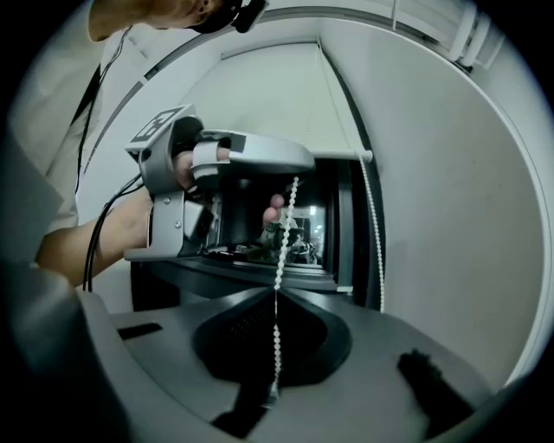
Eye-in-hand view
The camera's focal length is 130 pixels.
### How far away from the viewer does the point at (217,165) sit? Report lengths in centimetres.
11 centimetres

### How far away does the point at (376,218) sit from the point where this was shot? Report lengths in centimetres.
21 centimetres

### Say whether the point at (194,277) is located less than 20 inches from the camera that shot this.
yep

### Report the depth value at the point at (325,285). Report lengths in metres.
0.25 metres

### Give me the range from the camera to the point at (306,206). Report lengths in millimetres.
381 millimetres

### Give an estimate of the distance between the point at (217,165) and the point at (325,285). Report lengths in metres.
0.28 metres

